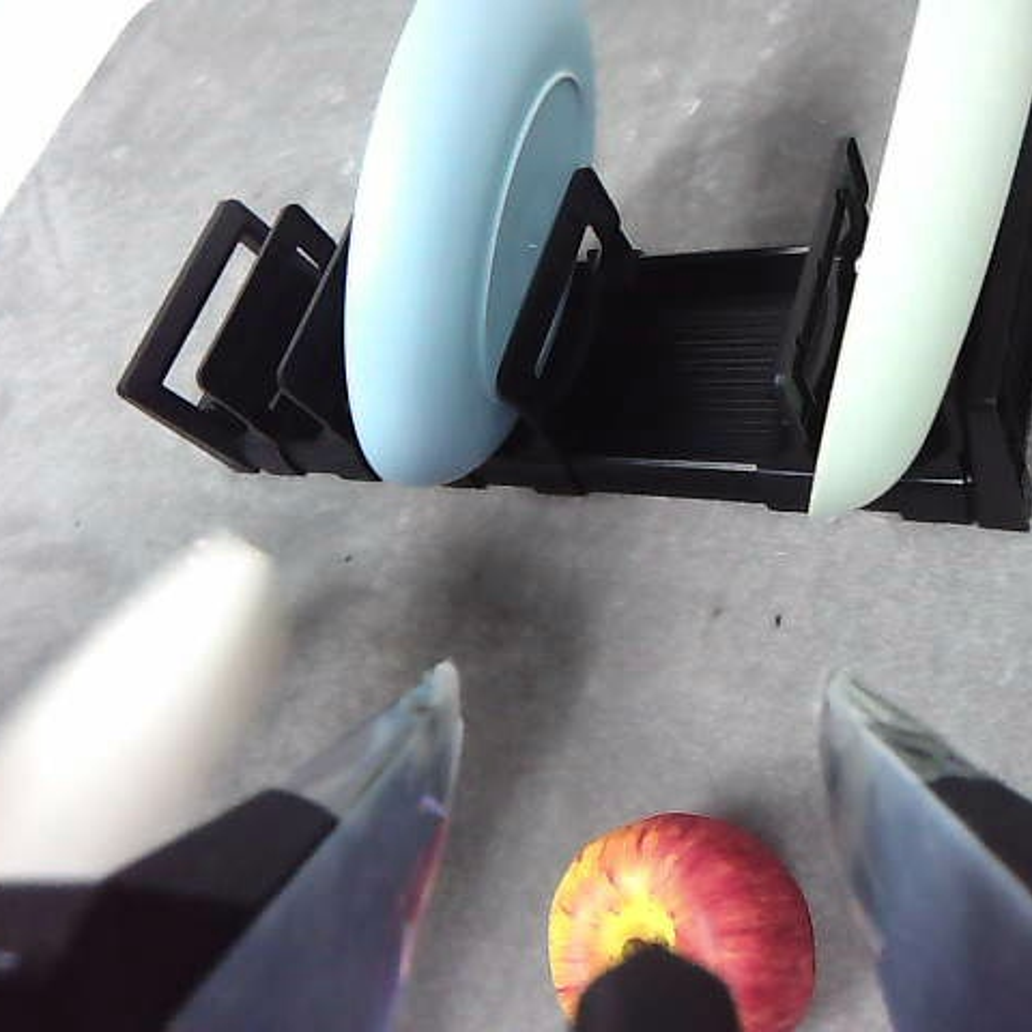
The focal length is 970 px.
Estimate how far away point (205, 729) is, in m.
0.44
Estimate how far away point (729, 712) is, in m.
0.34
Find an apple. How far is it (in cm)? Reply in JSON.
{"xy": [689, 882], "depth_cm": 25.4}
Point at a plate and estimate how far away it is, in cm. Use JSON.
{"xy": [482, 130], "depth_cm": 28.2}
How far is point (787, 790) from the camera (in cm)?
32.1
